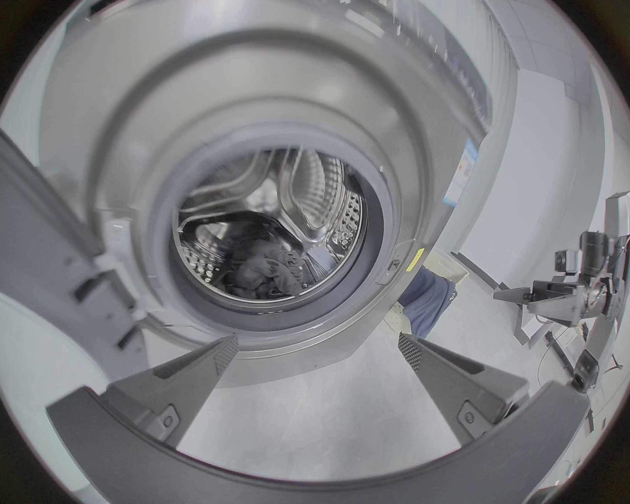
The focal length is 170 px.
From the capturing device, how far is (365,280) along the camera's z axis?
29.5 cm

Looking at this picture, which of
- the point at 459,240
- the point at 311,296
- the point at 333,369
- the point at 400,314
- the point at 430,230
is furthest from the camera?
the point at 459,240

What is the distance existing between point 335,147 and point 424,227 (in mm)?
217

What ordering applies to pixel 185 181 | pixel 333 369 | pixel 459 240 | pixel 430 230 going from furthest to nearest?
pixel 459 240
pixel 333 369
pixel 430 230
pixel 185 181

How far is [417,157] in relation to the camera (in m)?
0.177

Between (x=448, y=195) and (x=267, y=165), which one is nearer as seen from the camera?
(x=448, y=195)

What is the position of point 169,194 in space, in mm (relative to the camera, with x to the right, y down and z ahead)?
(-121, -48, 111)

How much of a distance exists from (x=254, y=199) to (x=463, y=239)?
2512 mm

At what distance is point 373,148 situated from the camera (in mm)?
158

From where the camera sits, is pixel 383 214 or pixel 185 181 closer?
pixel 185 181

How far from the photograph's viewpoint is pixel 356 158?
15.1 cm

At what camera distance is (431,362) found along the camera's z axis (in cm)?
6.1

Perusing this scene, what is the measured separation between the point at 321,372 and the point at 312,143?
2.127 ft

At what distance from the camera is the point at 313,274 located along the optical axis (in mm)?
420

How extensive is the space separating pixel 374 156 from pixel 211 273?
1.477 feet

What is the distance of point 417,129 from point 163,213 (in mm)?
273

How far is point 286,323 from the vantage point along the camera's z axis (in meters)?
0.311

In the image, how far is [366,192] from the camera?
21.1cm

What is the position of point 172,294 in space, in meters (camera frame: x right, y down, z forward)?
(-0.172, 0.052, 0.166)

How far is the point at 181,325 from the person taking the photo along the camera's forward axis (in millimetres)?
202

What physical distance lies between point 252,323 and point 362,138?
32.1 centimetres

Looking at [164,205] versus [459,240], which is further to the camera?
[459,240]

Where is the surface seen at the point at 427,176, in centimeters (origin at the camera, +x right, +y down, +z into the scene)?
(15.6, -10.4, 19.7)
